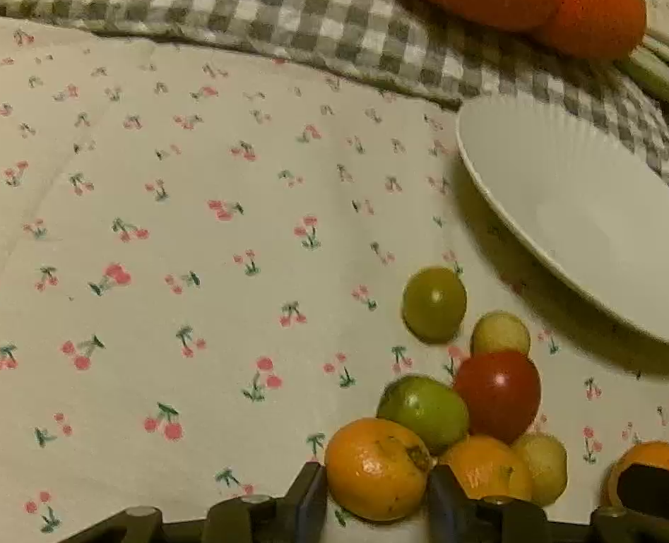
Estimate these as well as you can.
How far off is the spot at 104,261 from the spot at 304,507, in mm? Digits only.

143

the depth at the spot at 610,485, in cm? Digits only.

18.9

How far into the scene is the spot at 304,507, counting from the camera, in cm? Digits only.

11.6

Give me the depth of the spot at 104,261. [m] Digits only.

0.209

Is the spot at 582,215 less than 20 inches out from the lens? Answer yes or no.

yes

